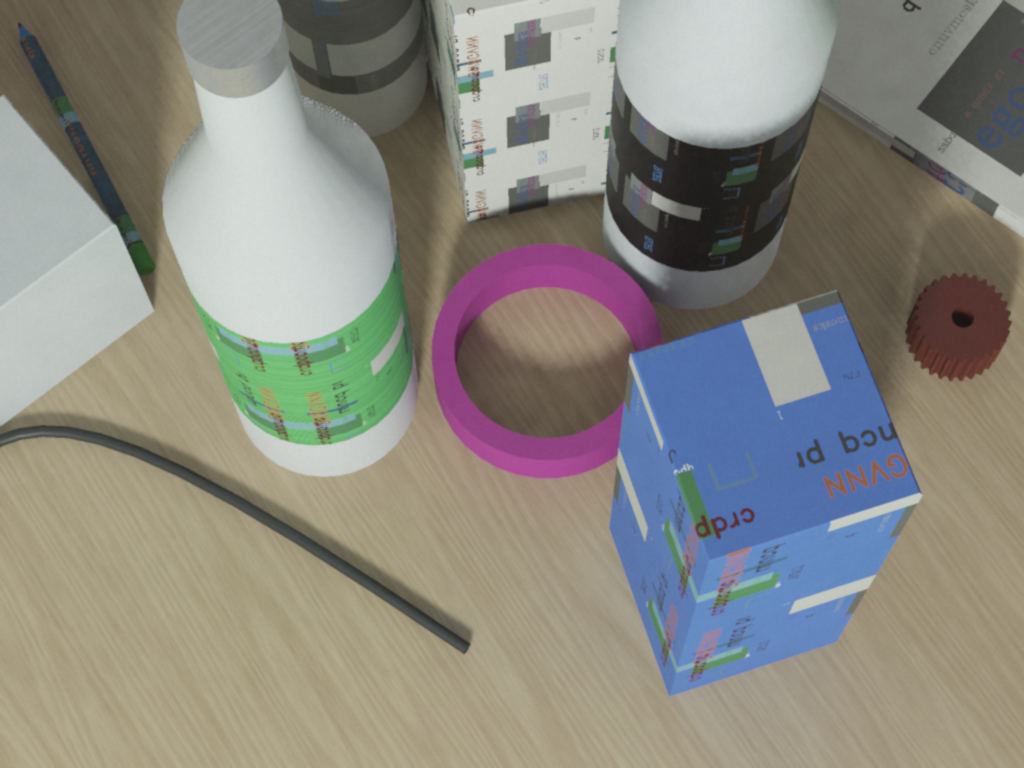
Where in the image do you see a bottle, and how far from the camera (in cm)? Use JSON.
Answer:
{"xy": [289, 250], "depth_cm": 67.2}

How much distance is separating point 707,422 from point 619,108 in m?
0.162

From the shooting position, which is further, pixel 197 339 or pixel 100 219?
pixel 197 339

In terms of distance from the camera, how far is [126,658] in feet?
2.743

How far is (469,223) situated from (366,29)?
107 mm

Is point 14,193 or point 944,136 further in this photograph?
point 944,136

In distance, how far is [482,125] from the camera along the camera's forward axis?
2.688 ft

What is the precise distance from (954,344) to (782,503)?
0.768 ft

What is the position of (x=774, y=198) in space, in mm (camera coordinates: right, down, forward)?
(101, -71, 805)

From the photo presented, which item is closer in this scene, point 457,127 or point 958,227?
point 457,127

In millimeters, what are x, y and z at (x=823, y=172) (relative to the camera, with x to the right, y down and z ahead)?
(135, -92, 908)

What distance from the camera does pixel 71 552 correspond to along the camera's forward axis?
2.794 ft

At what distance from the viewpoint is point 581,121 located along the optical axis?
836mm

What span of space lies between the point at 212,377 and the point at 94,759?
164 mm

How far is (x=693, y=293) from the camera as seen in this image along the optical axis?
87.0 cm

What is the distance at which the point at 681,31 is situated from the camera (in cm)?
69.8

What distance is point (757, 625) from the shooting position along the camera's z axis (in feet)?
2.476

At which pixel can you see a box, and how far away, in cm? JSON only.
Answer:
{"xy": [755, 489], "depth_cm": 65.1}

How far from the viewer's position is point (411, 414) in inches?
34.06
